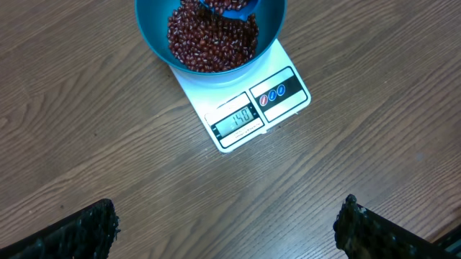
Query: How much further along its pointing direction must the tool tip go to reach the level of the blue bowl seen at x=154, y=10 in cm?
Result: Around 25.3 centimeters
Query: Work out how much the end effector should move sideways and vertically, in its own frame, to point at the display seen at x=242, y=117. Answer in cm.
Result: Right by 1.6 centimeters / down by 5.8 centimeters
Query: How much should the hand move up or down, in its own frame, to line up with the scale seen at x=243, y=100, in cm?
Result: Down by 3.6 centimeters
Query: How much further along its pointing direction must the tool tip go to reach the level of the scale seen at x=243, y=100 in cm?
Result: Around 24.6 centimeters
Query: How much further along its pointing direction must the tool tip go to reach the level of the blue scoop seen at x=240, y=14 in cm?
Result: Around 19.3 centimeters
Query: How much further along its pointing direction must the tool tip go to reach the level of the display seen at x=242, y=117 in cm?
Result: Around 23.6 centimeters
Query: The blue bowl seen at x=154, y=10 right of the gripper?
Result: No
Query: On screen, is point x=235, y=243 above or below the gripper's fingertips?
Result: Below
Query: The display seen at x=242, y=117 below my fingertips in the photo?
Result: No
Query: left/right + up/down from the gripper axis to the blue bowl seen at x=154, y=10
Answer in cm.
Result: Left by 9.5 centimeters / up by 7.9 centimeters
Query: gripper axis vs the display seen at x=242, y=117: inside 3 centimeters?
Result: No
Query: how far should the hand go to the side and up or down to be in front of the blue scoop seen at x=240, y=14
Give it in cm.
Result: Right by 1.0 centimeters / up by 7.3 centimeters
